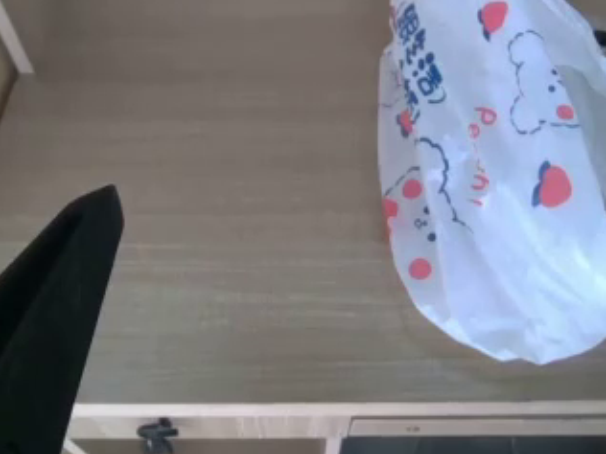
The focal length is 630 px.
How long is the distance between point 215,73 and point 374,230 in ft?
0.762

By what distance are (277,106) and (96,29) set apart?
0.216 metres

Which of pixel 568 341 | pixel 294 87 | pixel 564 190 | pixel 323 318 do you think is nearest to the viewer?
pixel 564 190

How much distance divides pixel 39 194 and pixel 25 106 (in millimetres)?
108

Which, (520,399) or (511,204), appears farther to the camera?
(520,399)

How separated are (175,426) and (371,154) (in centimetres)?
27.9

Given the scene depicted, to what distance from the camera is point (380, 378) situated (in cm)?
44.6

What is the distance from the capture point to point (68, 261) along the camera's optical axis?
99 millimetres

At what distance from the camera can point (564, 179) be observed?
0.384m

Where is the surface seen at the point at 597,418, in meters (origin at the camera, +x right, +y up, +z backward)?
(0.224, -0.146, -0.479)

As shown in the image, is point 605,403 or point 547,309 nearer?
point 547,309

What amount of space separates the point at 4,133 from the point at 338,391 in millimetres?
377

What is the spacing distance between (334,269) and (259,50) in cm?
26.1

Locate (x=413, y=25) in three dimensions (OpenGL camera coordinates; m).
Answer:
(0.085, 0.157, -0.492)

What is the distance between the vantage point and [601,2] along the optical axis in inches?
27.00

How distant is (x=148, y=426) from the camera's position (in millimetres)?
469

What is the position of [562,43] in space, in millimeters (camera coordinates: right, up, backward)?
(213, 151, -517)

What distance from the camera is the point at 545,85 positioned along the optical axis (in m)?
0.403

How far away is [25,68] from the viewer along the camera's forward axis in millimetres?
603

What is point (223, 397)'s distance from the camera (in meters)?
0.436

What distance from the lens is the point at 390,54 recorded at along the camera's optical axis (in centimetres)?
57.7

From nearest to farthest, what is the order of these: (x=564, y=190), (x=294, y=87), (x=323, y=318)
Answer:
(x=564, y=190)
(x=323, y=318)
(x=294, y=87)

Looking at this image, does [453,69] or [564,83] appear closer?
[564,83]
